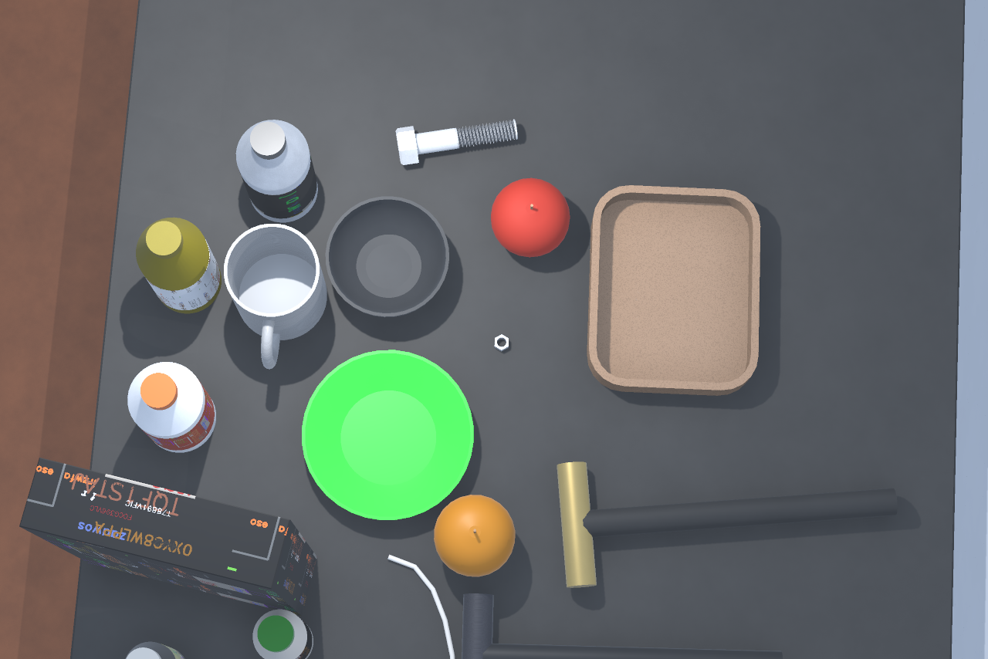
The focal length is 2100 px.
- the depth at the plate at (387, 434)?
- Approx. 1.91 m.
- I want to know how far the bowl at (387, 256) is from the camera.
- Approx. 1.94 m.
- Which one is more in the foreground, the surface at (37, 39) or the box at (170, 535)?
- The box at (170, 535).
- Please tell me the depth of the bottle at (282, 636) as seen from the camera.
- Approx. 1.75 m.
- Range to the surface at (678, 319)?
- Approx. 1.94 m.
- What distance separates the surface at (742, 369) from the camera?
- Approx. 1.93 m.
